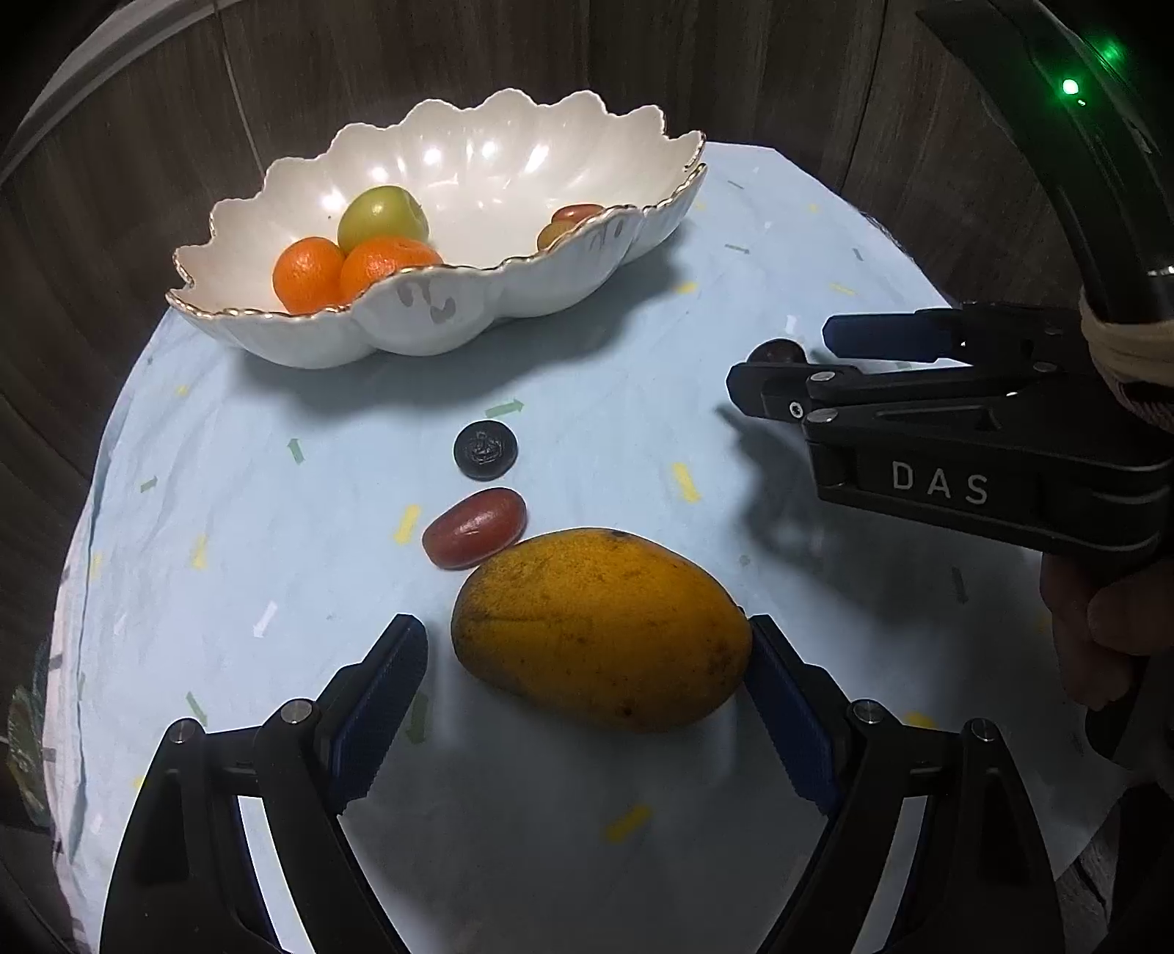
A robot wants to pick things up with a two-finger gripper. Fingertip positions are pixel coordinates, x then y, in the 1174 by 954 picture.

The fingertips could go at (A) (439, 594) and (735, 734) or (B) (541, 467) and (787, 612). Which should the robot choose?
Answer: A

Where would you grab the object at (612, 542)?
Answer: [[546, 756], [642, 525]]

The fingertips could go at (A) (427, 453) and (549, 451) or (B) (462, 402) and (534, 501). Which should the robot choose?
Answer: A

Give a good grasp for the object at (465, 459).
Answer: [[428, 473], [544, 433]]

